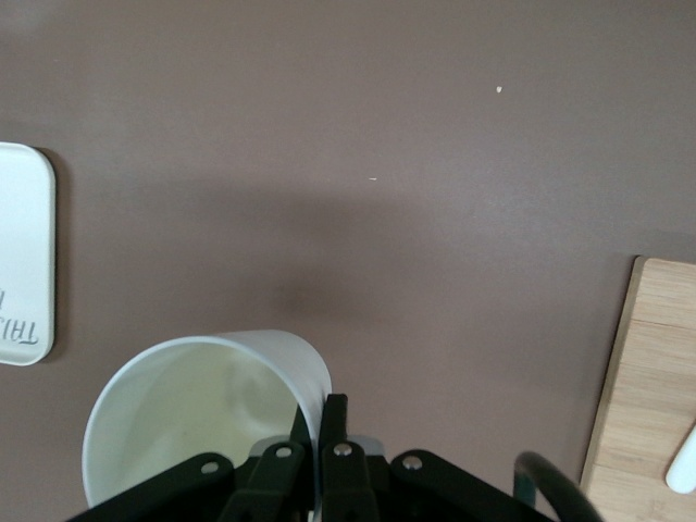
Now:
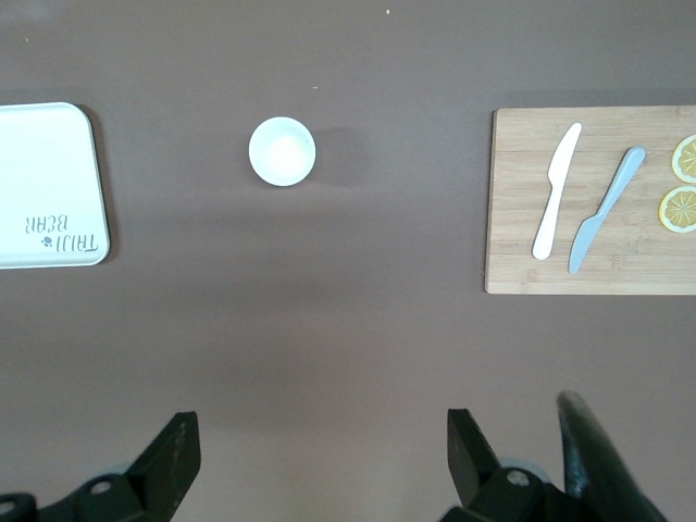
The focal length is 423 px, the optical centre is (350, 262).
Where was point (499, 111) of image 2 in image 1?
[648, 261]
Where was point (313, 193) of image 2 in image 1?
[345, 324]
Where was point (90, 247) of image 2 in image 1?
[28, 338]
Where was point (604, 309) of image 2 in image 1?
out of view
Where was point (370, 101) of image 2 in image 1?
[450, 211]
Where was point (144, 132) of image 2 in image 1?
[124, 199]
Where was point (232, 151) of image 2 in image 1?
[239, 246]
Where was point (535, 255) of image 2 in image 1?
[669, 483]
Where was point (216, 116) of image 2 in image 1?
[226, 195]
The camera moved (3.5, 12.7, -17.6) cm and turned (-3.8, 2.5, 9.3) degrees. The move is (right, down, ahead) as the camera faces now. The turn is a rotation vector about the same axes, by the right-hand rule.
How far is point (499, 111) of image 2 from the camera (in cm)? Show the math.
In image 1: (648, 261)
Lens distortion: small
Corrected for the turn = (648, 261) rotated by (3.8, -2.5, -9.3) degrees = (617, 188)
Shift in x = 617 − 499 = 118 px
Pixels from centre = 617 − 350 = 267 px
Depth = (focal length × move right − pixels from centre × move ahead) ÷ shift = (423 × 3.5 − 267 × (-17.6)) ÷ 118 = (1480.5 − (-4699.2)) ÷ 118 = 6179.7 ÷ 118 = 52.4 cm
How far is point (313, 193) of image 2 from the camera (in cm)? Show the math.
In image 1: (345, 324)
Lens distortion: small
Corrected for the turn = (345, 324) rotated by (3.8, -2.5, -9.3) degrees = (334, 297)
Shift in y = 297 − 193 = 104 px
Pixels from centre = 297 − 262 = 35 px
Depth = (focal length × move down − pixels from centre × move ahead) ÷ shift = (423 × 12.7 − 35 × (-17.6)) ÷ 104 = (5372.1 − (-616)) ÷ 104 = 5988.1 ÷ 104 = 57.6 cm
